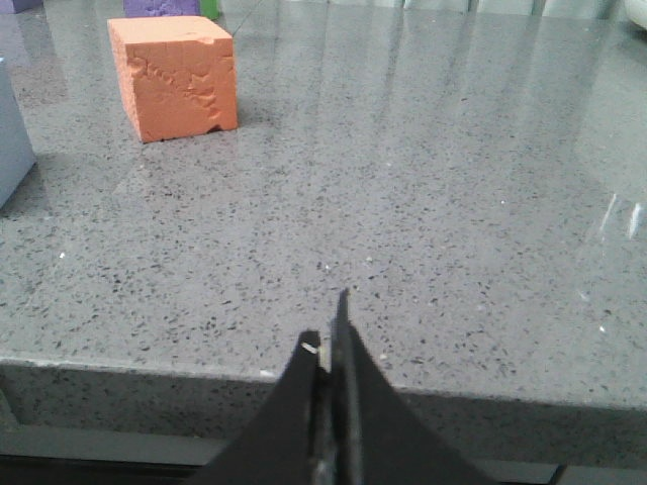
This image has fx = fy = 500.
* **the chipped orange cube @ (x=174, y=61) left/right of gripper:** Left.
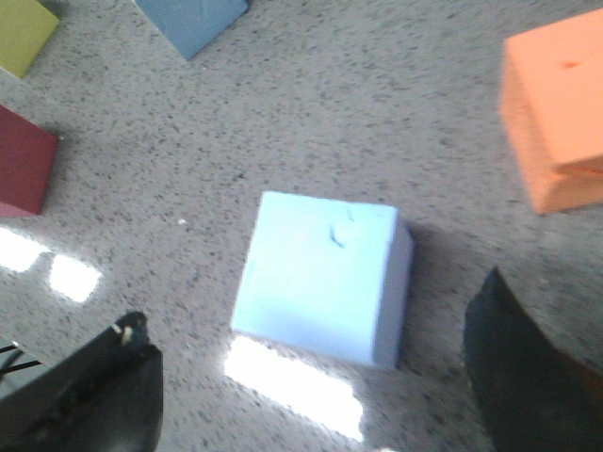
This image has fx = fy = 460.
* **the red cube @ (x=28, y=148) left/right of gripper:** Left.
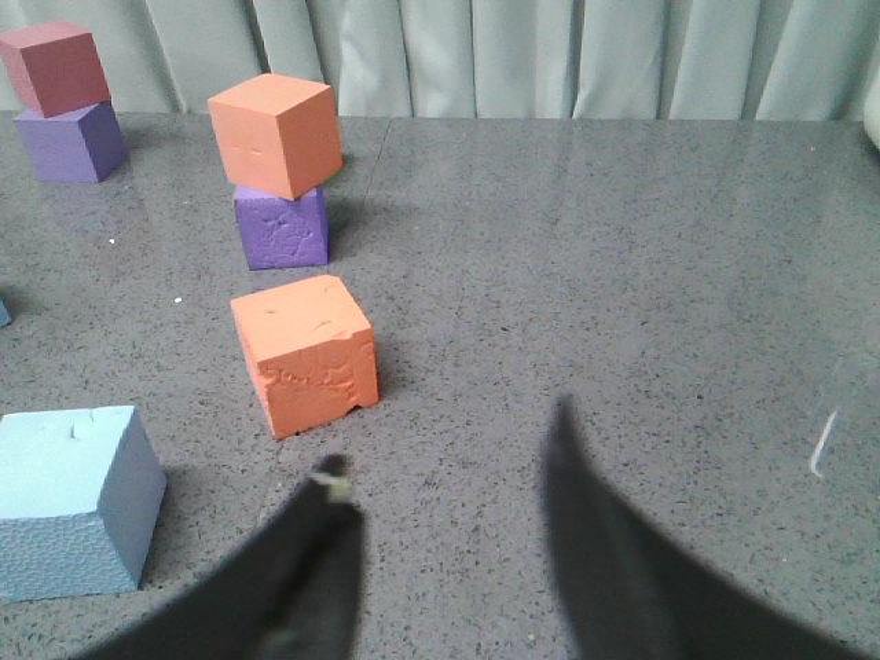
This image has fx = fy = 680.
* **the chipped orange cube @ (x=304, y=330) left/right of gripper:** Left.
